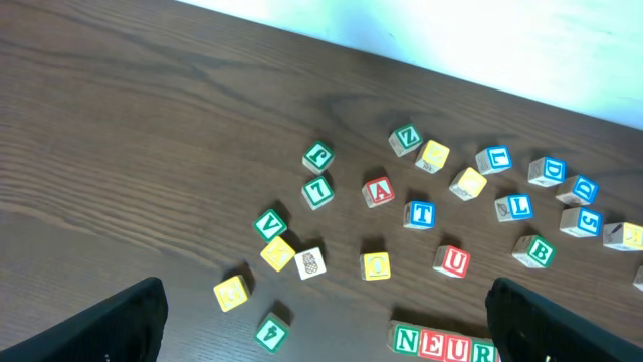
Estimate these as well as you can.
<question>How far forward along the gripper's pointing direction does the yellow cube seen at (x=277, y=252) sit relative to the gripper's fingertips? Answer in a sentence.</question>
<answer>The approach-axis offset between the TCP and the yellow cube seen at (x=277, y=252) is 23.5 centimeters.</answer>
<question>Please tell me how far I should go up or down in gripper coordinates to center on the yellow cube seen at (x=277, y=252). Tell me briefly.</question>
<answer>Shift 17.1 centimeters down.</answer>
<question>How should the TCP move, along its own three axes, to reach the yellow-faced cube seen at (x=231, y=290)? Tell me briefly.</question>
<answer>Shift 10.4 centimeters left, 20.0 centimeters down and 20.5 centimeters forward.</answer>
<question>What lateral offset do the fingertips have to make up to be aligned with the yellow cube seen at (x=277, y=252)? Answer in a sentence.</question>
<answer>Centering the tool tip on the yellow cube seen at (x=277, y=252) calls for a sideways translation of 5.4 centimeters left.</answer>
